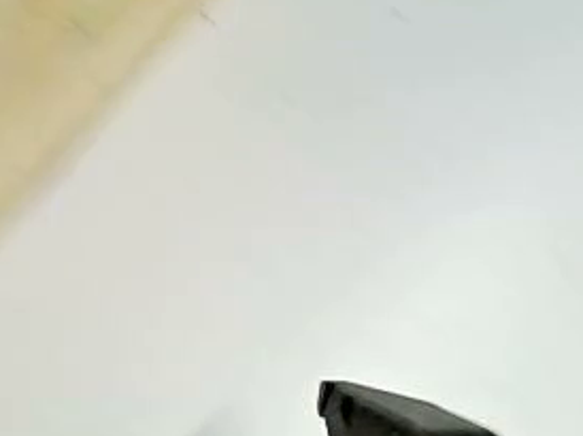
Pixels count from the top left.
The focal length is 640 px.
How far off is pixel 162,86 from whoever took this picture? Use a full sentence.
The camera sees pixel 162,86 at a depth of 16.9cm.
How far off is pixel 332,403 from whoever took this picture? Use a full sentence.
The camera sees pixel 332,403 at a depth of 9.4cm.
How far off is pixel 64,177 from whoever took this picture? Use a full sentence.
The camera sees pixel 64,177 at a depth of 13.6cm.
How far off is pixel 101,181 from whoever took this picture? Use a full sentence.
The camera sees pixel 101,181 at a depth of 14.0cm.
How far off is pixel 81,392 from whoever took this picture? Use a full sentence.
The camera sees pixel 81,392 at a depth of 10.7cm.
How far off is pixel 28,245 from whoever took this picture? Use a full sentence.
The camera sees pixel 28,245 at a depth of 12.0cm.
